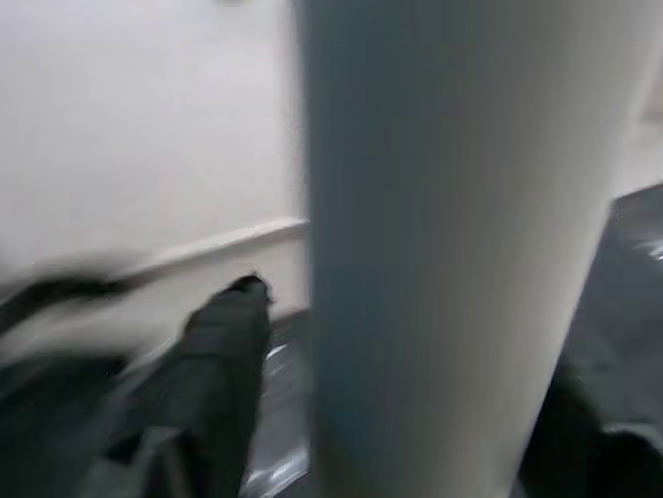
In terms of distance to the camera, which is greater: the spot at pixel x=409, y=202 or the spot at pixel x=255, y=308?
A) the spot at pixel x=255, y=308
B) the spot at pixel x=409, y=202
A
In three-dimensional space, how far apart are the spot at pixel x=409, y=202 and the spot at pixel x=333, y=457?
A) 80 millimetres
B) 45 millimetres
B
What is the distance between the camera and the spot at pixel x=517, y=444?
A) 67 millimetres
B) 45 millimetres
A
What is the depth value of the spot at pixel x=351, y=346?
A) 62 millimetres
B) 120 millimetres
A
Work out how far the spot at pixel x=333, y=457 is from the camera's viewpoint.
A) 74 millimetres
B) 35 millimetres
A
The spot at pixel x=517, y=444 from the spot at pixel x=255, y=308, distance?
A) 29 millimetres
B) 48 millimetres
B
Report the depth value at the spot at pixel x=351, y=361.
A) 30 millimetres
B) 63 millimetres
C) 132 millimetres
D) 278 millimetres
B
